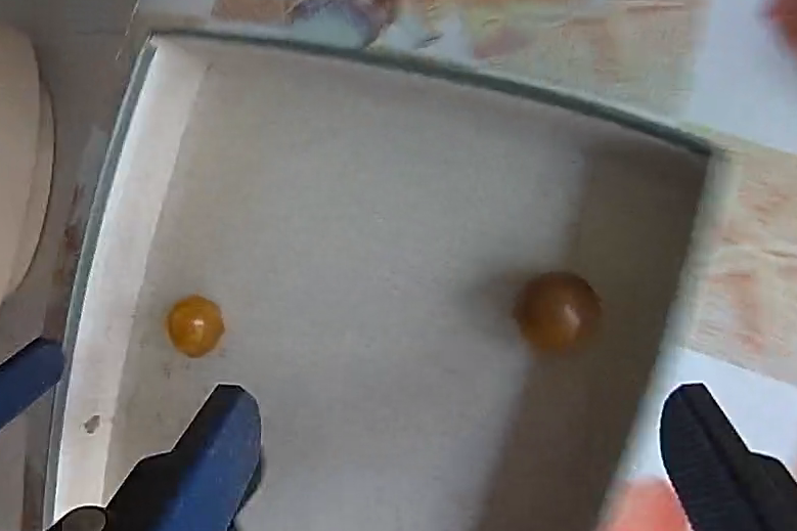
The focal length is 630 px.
Q1. Should a gripper that must stay clear of the yellow tomato seen at (195,323) avoid moving left from the brown tomato seen at (559,311), as seen by the camera?
A1. Yes

Q2. In standard image pixel coordinates, would the check x(the brown tomato seen at (559,311)) < x(the yellow tomato seen at (195,323)) pass?
A2. No

